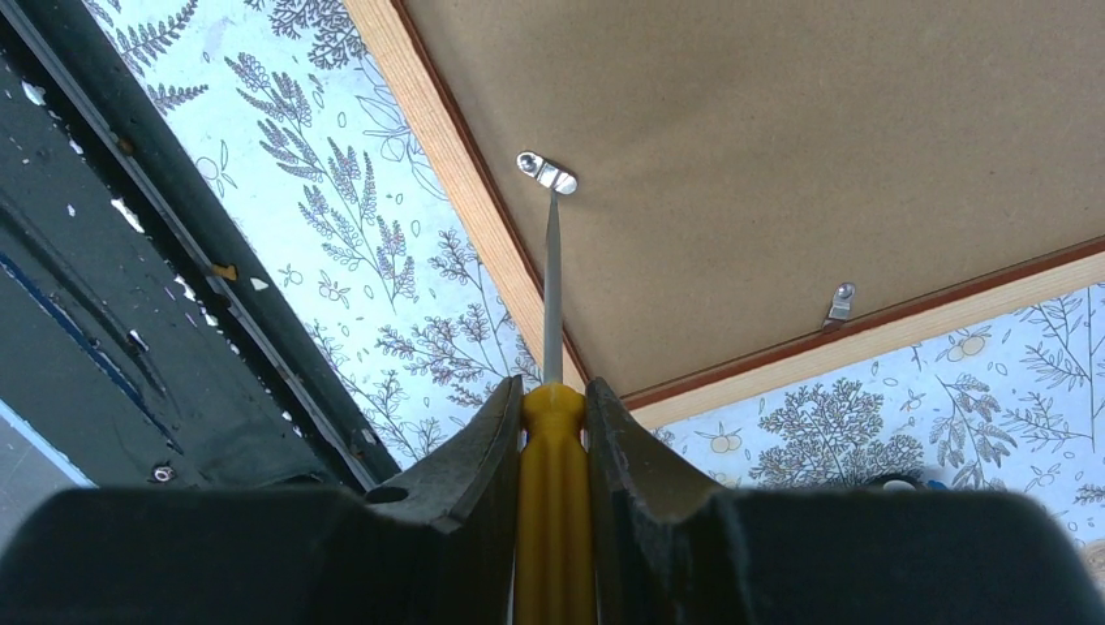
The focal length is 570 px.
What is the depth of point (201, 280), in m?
0.24
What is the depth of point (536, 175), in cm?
20.6
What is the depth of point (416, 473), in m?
0.08
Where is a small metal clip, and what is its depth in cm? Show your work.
Pixel: (542, 169)
Endpoints: (518, 154), (573, 189)
Apparent span = sqrt((573 - 518)**2 + (189 - 154)**2) = 65 px
Real span ~ 2.4 cm
Depth = focal length * real span / apparent span = 570 * 2.4 / 65 = 21.0 cm
